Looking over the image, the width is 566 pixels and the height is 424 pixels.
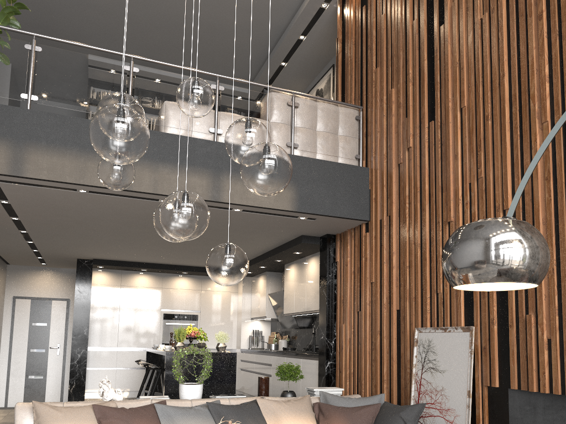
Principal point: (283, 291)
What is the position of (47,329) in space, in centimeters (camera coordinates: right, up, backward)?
(-451, -75, -925)

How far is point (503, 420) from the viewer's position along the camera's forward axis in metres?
3.50

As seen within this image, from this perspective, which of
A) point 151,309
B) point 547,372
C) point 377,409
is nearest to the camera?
point 547,372

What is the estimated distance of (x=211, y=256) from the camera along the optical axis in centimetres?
259

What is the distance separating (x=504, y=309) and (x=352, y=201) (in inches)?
87.7

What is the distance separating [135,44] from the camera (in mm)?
7684

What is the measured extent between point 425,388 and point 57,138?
386 cm

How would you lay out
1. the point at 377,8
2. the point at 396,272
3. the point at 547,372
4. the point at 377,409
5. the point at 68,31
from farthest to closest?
the point at 68,31 → the point at 377,8 → the point at 396,272 → the point at 377,409 → the point at 547,372

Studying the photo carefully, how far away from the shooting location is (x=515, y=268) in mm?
1405

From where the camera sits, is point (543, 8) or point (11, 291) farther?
point (11, 291)

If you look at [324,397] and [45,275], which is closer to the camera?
[324,397]

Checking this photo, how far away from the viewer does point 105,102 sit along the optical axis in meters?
2.16

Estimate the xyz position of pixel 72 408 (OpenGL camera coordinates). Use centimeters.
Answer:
(-153, -86, -352)

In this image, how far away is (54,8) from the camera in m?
6.86

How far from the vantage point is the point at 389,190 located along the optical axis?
499 cm

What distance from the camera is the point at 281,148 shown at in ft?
7.00

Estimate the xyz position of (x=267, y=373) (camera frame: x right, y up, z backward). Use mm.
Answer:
(-253, -1333, -7781)

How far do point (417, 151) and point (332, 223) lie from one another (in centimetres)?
127

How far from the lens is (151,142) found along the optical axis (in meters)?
4.51

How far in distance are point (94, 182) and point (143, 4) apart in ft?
12.9

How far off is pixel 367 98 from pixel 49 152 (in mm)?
3436

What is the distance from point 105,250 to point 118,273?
1.44 metres
